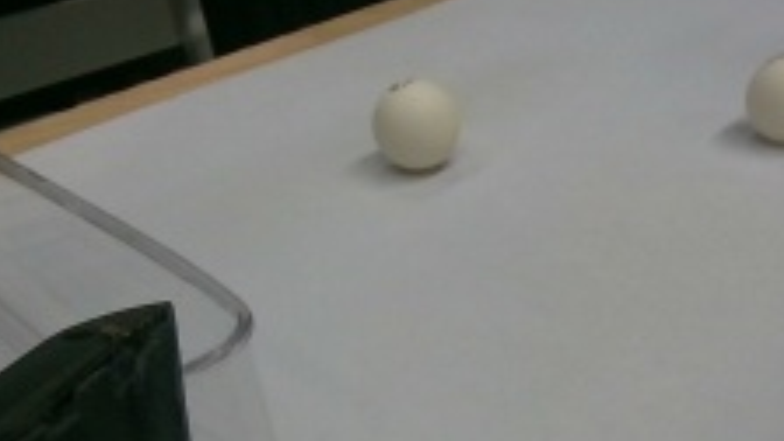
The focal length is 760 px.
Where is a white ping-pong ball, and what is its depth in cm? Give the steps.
Pixel: (414, 117)
Opposite edges: (385, 93), (447, 155)
Apparent span = √((447 - 385)² + (155 - 93)²) = 88 px
Real span ≈ 3.8 cm
Depth = focal length × real span / apparent span = 760 × 3.8 / 88 = 32.8 cm
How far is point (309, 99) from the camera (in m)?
0.436
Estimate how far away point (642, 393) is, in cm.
23.3
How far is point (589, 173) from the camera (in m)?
0.348
